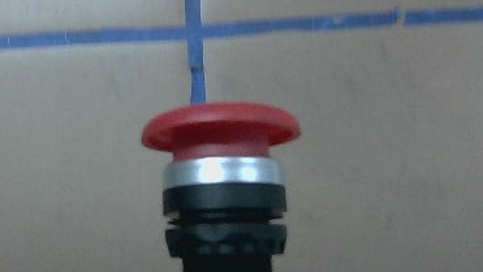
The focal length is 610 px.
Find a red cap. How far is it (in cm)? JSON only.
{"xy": [208, 130], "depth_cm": 14.4}
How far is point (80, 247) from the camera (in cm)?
38.1
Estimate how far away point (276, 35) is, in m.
0.391
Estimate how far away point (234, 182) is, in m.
0.136
